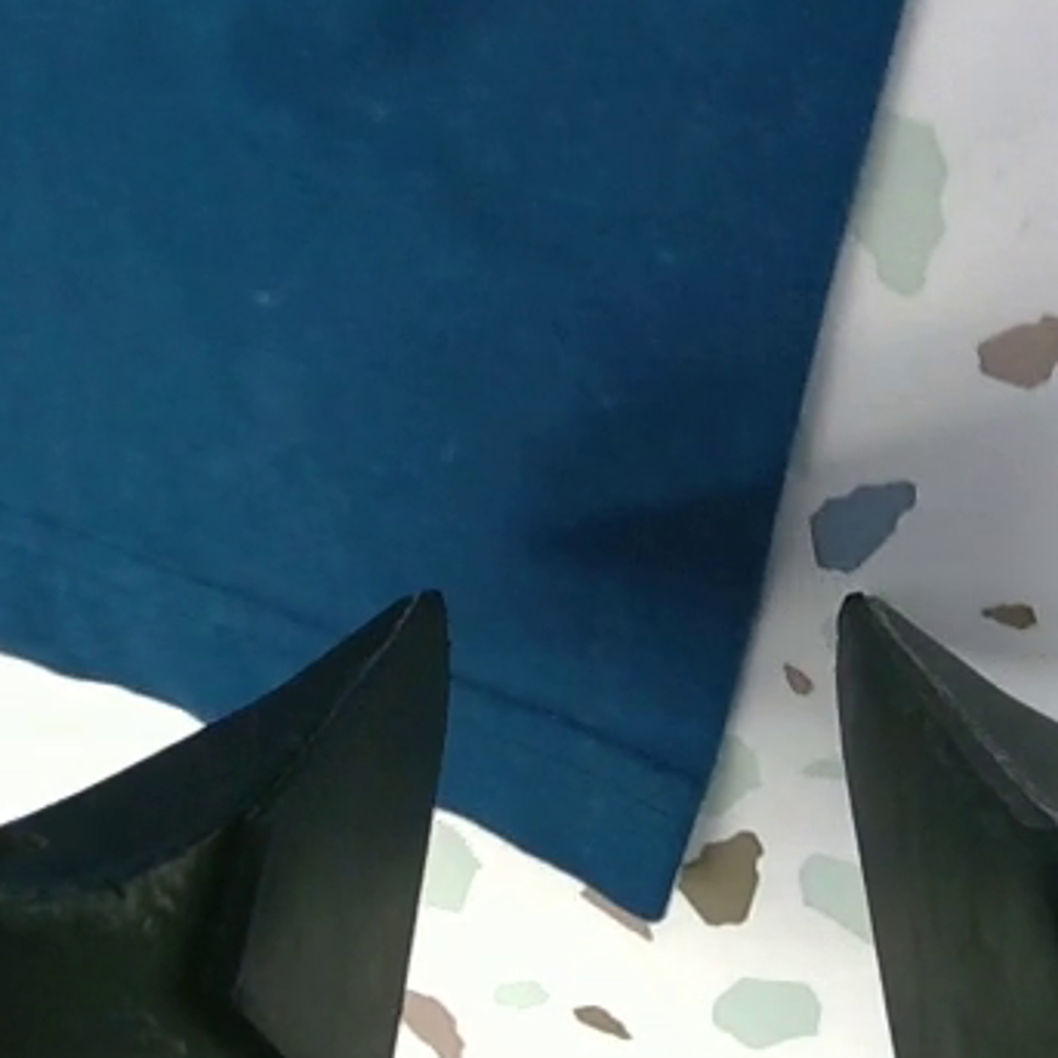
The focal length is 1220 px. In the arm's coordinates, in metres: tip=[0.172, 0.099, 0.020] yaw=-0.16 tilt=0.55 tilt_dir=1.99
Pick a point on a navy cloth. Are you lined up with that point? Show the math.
Navy cloth: at (245, 177)
Where the gripper would land: (669, 581)
Gap right in the picture ≈ -0.055 m
Gap up in the picture ≈ 0.050 m
Picture right, in the arm's axes = (cos(yaw), sin(yaw)) = (cos(-0.16), sin(-0.16)) = (0.987, -0.159)
Picture up, in the arm's axes = (-sin(yaw), cos(yaw)) = (0.159, 0.987)
Move = gap right × picture right + gap up × picture up = -0.055 × (0.987, -0.159) + 0.050 × (0.159, 0.987) = (-0.046, 0.058) m
Target = tip + move = (0.172, 0.099) + (-0.046, 0.058) = (0.126, 0.157) m
Length of the move = √((-0.046)² + 0.058²) = 0.074 m
Lined up (within 0.02 m)? 0.074 ≥ 0.02, so no
